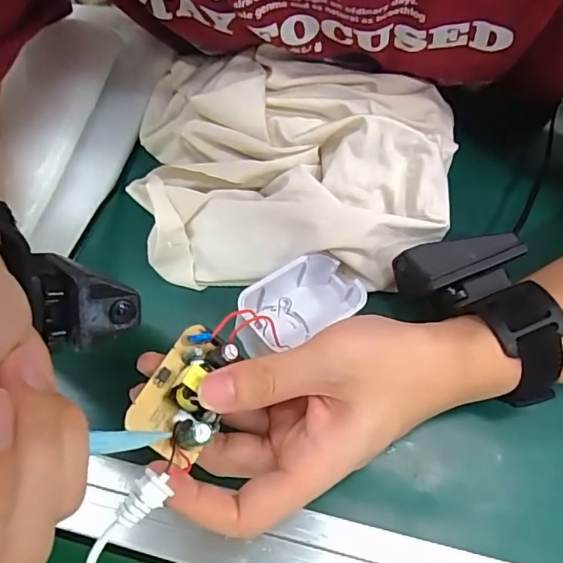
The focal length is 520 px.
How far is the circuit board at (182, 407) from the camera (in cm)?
23.4
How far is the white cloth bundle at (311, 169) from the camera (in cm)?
32.4
